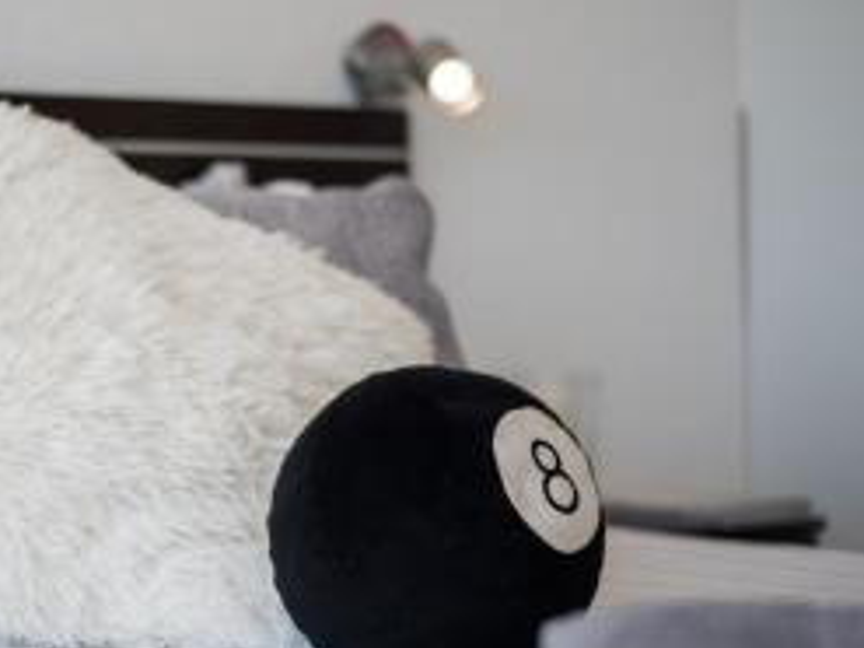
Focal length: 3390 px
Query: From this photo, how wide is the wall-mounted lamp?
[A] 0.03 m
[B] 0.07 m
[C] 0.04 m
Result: [B]
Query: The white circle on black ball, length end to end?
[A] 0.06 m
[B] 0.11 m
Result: [B]
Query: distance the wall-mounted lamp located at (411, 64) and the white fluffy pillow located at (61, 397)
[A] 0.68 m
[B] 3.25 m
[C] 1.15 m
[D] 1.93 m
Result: [C]
